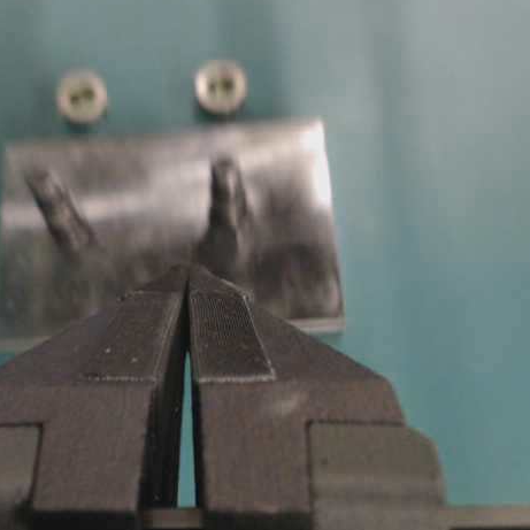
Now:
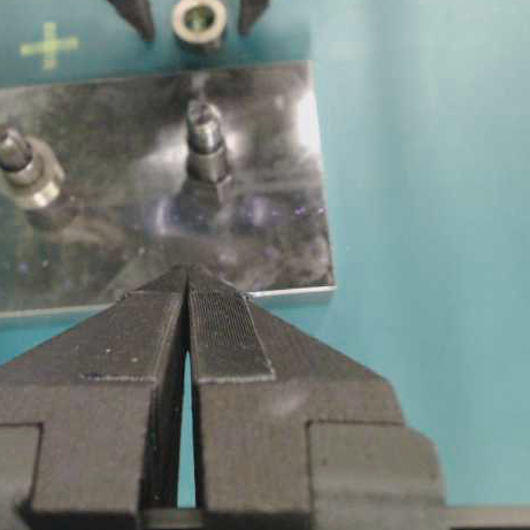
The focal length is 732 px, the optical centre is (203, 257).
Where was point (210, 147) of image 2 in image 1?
[233, 190]
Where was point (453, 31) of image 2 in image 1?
[450, 102]
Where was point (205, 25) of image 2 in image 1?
[225, 92]
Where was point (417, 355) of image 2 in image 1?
[422, 392]
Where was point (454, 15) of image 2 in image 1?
[451, 88]
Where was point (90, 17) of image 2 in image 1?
[121, 85]
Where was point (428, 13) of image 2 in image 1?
[427, 86]
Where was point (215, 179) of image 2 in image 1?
[235, 224]
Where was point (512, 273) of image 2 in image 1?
[509, 317]
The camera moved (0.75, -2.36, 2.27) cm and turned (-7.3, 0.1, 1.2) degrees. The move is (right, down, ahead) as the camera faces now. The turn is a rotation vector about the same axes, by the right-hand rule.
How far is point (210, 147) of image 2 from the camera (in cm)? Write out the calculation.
Same point in image 1: (233, 190)
Lens distortion: small
Without the rotation = (233, 190) rotated by (7.3, -0.1, -1.2) degrees = (230, 94)
Disparity in y = 94 - 147 = -53 px
Pixels from centre = 94 - 257 = -163 px
Depth = (focal length · move down - pixels from centre · move ahead) / disparity = (732 · (-2.36) - (-163) · 2.27) / (-53) = (-1727.52 - (-370.01)) / (-53) = -1357.51 / (-53) = 25.6 cm
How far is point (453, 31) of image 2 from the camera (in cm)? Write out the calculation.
Same point in image 1: (450, 102)
Lens distortion: small
Without the rotation = (450, 102) rotated by (7.3, -0.1, -1.2) degrees = (453, -4)
Disparity in y = -4 - 31 = -35 px
Pixels from centre = -4 - 257 = -261 px
Depth = (focal length · move down - pixels from centre · move ahead) / disparity = (732 · (-2.36) - (-261) · 2.27) / (-35) = (-1727.52 - (-592.47)) / (-35) = -1135.05 / (-35) = 32.4 cm
